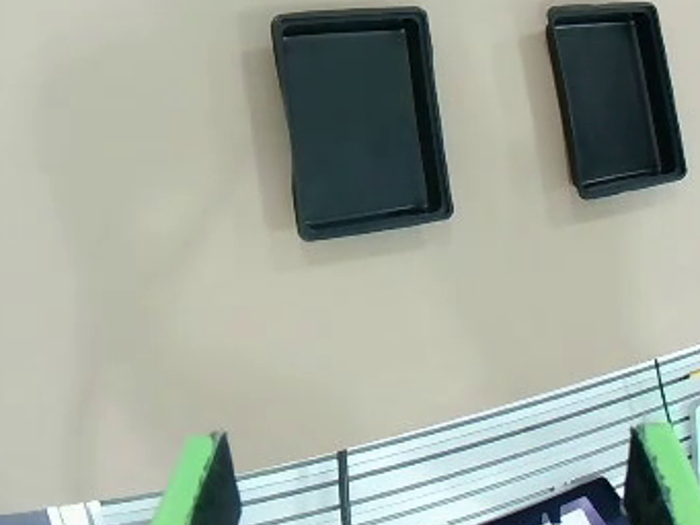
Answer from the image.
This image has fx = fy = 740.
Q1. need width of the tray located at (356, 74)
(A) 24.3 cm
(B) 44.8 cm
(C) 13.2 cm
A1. (C)

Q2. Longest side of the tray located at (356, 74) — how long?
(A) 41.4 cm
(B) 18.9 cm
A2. (B)

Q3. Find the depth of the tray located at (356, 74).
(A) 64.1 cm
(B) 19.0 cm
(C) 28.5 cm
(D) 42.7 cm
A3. (A)

